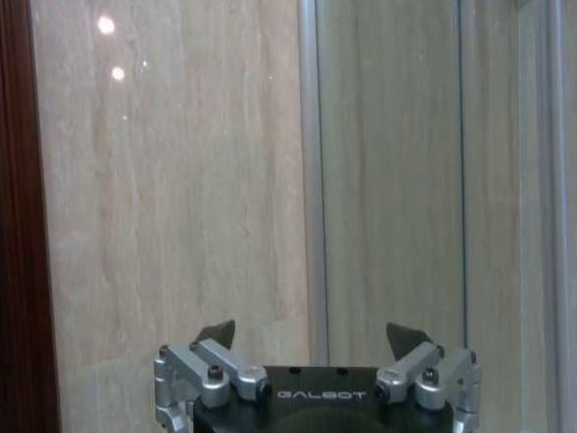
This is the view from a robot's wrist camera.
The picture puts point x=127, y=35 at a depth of 623mm.
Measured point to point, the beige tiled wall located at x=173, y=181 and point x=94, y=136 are 149mm apart.
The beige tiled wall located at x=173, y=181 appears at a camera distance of 658mm.
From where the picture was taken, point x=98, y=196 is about 606mm away.
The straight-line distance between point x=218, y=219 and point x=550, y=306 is 567mm.
